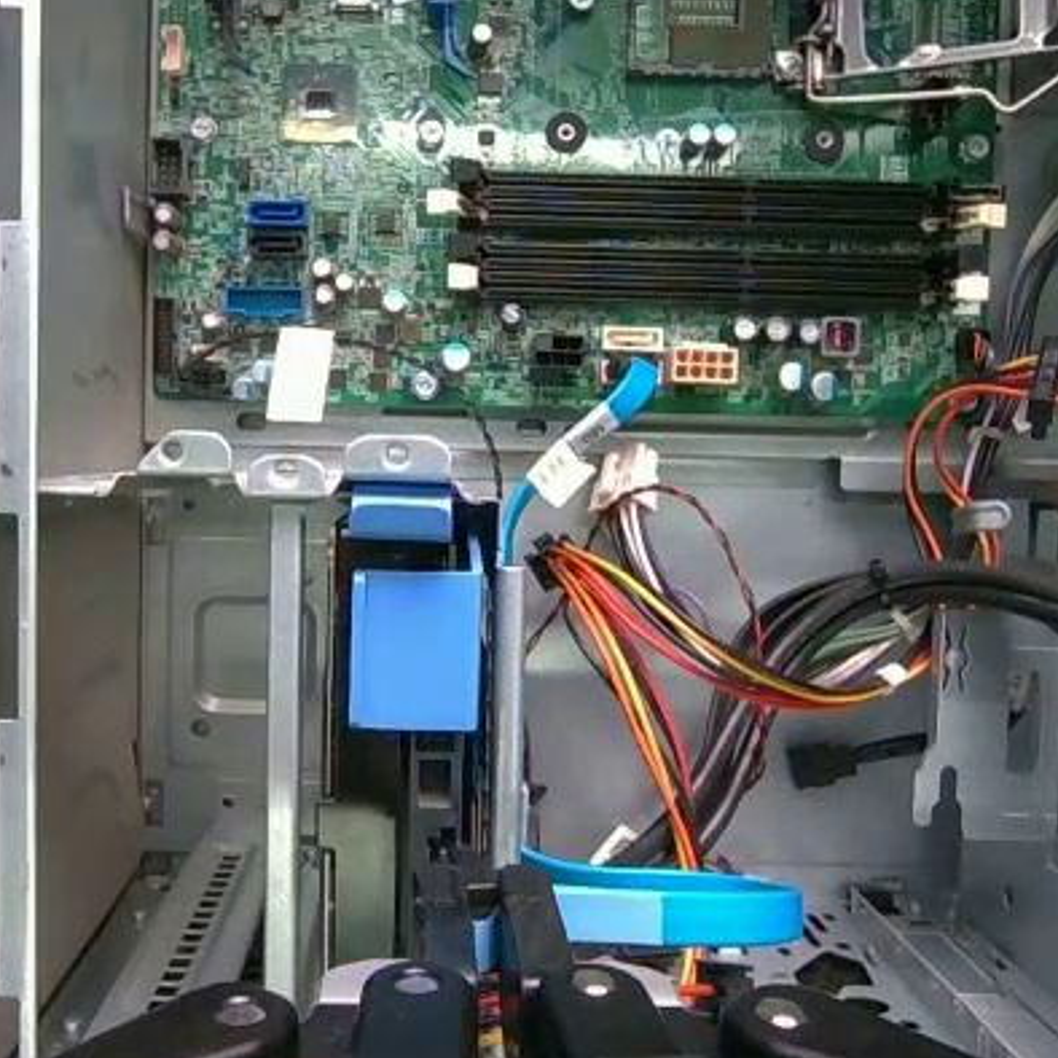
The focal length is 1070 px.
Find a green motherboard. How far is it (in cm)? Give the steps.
Position in the image: (479, 108)
Opposite edges: (157, 130), (994, 130)
Size in pixels = 994 - 157 = 837 px
Real size: about 24.1 cm
Distance = focal length * real size / size in pixels = 1070 * 24.1 / 837 = 30.8 cm
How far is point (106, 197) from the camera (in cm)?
27.1
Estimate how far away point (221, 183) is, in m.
0.306
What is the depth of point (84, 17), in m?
0.253
